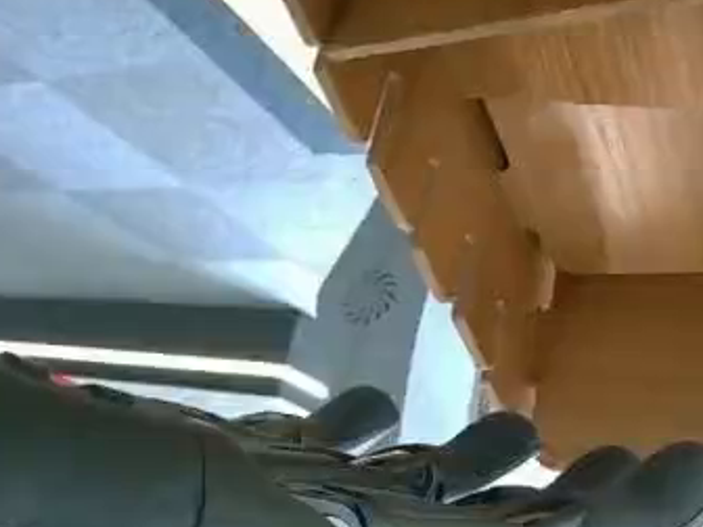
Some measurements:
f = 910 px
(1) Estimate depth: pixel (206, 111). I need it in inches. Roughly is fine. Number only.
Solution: 86
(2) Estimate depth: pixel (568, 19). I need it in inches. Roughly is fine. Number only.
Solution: 6
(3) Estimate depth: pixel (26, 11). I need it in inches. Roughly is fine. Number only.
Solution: 79
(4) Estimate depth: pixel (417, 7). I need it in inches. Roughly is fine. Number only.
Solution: 7
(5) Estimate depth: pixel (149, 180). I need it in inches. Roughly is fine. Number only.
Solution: 103
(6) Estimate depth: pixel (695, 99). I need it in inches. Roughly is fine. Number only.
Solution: 7
